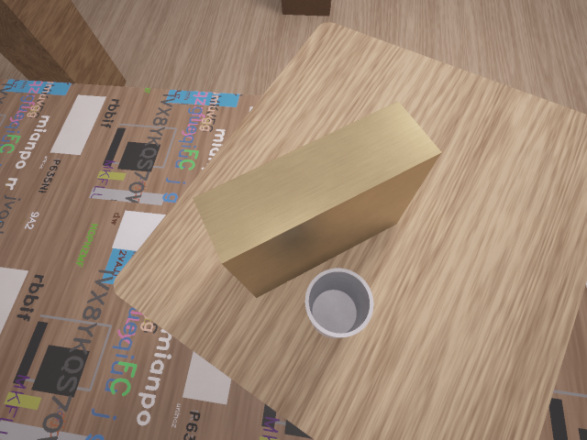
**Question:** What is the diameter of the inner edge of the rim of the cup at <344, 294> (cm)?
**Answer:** ~4 cm

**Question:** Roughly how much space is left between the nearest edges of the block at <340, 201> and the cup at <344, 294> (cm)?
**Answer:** ~2 cm

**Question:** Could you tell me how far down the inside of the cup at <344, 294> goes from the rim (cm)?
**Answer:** ~6 cm

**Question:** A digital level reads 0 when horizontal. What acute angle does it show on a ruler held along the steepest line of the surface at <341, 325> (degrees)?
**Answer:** ~0°

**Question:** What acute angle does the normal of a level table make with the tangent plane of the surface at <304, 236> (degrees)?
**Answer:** ~0°

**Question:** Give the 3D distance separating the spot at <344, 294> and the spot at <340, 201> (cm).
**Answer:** ~13 cm

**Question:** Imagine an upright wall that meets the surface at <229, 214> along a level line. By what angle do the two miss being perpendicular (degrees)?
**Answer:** ~0°

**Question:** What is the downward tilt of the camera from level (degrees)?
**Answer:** ~67°

